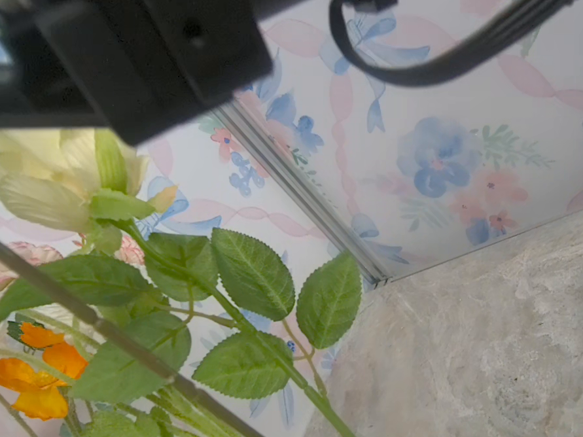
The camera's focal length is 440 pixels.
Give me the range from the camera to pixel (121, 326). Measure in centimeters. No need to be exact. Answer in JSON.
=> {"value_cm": 24}
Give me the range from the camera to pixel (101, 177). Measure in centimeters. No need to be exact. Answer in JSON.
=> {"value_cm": 24}
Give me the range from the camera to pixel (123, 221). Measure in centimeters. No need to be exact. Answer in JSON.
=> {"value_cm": 24}
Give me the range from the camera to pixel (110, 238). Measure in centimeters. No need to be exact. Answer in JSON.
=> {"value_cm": 24}
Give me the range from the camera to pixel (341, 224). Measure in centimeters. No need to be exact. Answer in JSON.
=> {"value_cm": 92}
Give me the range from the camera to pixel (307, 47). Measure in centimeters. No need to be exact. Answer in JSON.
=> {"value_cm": 73}
